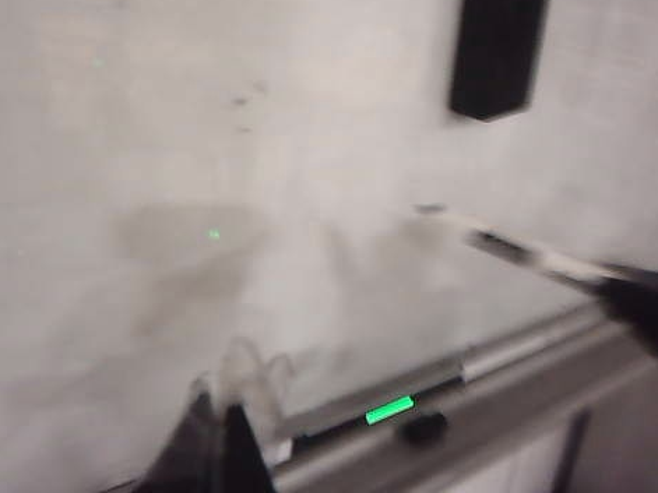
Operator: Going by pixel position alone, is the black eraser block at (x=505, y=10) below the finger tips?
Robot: no
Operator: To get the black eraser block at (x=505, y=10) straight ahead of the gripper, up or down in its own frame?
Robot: up
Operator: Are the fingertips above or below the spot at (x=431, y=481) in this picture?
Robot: above
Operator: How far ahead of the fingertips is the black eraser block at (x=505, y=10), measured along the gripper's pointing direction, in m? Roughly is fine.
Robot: 0.22 meters
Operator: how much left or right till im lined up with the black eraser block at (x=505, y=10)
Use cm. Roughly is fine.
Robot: 14 centimeters to the right
